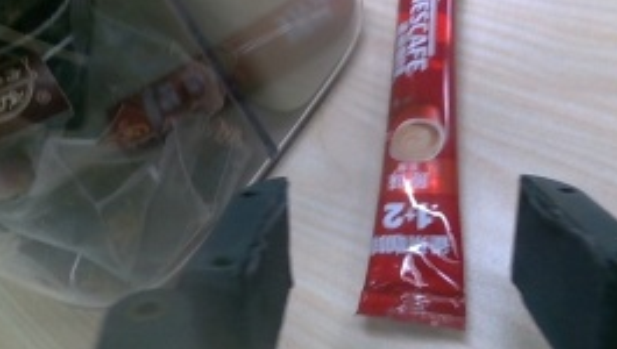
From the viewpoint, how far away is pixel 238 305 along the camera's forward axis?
0.232 ft

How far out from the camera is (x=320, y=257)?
0.480ft

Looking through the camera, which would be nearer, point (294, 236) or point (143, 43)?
point (143, 43)

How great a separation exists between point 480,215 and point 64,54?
107 millimetres

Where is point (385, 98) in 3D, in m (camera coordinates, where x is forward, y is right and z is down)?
(0.168, 0.026, -0.025)

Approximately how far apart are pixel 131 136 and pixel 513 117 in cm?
10.7

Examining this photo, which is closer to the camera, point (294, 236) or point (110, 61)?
point (110, 61)

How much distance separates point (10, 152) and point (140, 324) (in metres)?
0.062

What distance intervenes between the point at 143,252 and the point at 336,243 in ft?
0.173

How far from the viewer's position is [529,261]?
0.291ft

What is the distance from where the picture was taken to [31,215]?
119 millimetres

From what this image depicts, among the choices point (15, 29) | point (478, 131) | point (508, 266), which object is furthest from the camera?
point (478, 131)

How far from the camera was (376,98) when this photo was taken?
6.68 inches

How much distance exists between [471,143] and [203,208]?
0.266ft

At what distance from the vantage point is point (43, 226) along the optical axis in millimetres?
122

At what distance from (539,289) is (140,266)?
0.104 m

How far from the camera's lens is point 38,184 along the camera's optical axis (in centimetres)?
11.4

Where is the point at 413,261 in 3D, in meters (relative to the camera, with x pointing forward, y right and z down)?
(0.128, 0.027, 0.022)

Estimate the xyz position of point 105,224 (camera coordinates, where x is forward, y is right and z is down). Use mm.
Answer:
(129, -49, 12)

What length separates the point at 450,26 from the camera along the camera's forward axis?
16.3cm

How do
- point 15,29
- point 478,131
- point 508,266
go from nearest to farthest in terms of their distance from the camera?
point 15,29 → point 508,266 → point 478,131

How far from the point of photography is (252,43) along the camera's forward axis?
0.463 feet

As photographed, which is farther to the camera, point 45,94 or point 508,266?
point 508,266
